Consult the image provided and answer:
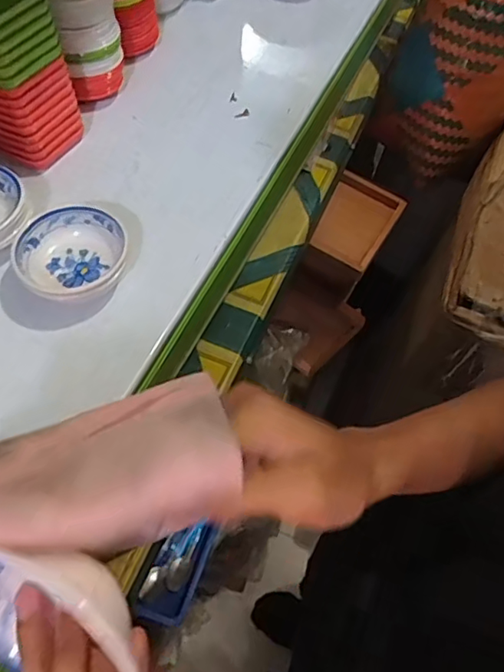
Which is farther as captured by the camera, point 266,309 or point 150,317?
point 266,309

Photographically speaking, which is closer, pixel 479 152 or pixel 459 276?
pixel 459 276

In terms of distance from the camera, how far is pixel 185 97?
59.4 centimetres

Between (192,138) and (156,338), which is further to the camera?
(192,138)

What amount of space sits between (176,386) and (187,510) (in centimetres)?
14.8

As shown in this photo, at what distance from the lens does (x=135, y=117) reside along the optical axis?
581 millimetres

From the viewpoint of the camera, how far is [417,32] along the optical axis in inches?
27.85

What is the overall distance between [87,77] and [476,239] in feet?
1.616

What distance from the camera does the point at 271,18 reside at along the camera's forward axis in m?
0.700

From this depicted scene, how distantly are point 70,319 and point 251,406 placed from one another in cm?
26.1

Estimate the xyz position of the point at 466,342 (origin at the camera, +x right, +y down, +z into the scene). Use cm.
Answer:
(25.8, 0.8, 65.3)

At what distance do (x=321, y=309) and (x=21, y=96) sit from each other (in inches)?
24.22

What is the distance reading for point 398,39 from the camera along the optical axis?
83.8 centimetres

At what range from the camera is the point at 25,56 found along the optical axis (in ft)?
1.466

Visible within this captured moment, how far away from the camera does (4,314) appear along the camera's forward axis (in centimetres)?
47.0

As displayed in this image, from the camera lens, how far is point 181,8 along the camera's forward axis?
2.194 feet

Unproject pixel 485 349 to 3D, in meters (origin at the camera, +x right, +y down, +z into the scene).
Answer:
(0.276, 0.015, 0.639)

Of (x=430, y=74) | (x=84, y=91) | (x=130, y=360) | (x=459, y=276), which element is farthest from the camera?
(x=430, y=74)

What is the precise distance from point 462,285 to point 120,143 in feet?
1.345

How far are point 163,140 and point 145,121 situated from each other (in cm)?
3.7

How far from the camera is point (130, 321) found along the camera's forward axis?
1.546ft

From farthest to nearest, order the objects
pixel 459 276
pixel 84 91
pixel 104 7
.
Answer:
pixel 459 276, pixel 84 91, pixel 104 7

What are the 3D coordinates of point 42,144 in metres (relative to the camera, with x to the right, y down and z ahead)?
(-0.199, -0.184, 0.530)
